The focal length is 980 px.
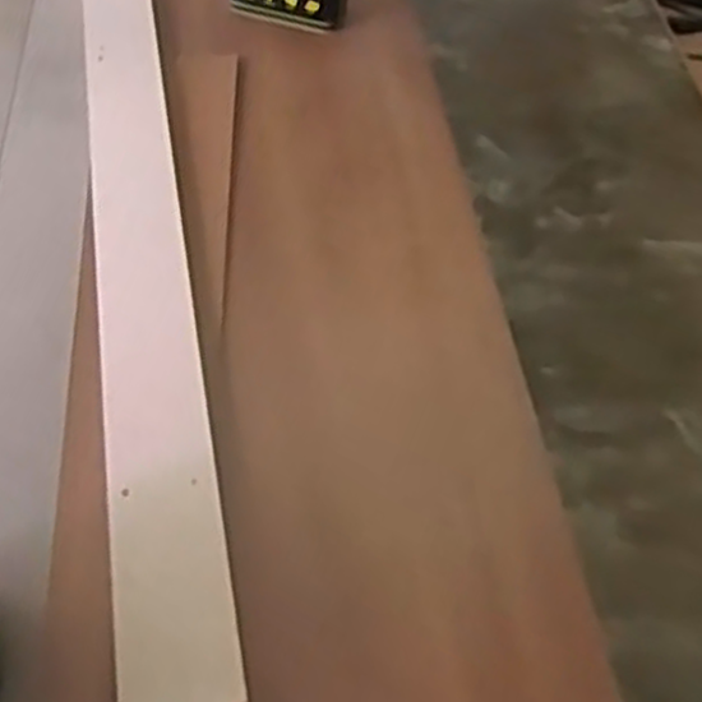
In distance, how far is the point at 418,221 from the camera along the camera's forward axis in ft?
3.832

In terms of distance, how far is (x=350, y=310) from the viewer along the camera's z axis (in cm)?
107.6

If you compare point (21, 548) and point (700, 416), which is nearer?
point (21, 548)

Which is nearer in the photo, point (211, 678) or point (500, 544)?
point (211, 678)

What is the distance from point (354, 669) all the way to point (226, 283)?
41.9cm

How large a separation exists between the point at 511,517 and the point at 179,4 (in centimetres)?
85.3

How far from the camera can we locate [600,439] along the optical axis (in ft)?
4.295

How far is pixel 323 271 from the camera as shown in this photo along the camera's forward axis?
1.104 metres

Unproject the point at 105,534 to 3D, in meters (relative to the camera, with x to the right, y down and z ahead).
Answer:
(-0.217, 0.159, 0.860)

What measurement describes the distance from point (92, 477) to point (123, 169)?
404mm

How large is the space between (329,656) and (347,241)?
480 mm

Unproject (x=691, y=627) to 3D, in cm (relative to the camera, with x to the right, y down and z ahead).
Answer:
(35.9, 29.2, 116.8)

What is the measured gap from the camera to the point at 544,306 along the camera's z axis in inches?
56.37

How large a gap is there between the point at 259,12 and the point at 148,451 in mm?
721

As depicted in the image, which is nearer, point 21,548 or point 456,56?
point 21,548

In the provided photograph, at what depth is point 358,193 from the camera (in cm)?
118.1

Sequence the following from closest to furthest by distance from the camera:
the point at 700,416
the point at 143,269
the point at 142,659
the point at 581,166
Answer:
the point at 142,659 < the point at 143,269 < the point at 700,416 < the point at 581,166

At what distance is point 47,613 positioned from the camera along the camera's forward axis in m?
0.826

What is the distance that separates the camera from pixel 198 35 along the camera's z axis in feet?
4.323

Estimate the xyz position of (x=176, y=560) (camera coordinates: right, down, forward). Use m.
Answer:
(-0.152, 0.178, 0.855)

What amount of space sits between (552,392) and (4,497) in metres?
0.751

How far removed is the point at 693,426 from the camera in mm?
1326

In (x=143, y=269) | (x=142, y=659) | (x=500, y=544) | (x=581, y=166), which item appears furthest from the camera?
(x=581, y=166)
